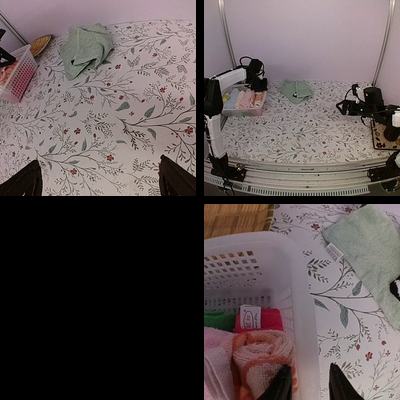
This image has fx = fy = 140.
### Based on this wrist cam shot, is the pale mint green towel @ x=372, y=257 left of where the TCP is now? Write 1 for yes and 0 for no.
0

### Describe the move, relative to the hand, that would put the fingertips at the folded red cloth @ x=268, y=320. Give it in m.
0.046 m left, 0.004 m up and 0.060 m forward

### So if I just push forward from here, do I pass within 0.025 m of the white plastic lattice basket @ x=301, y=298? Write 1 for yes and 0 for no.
0

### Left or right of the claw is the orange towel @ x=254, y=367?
left

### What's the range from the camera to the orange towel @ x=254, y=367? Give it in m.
0.081 m

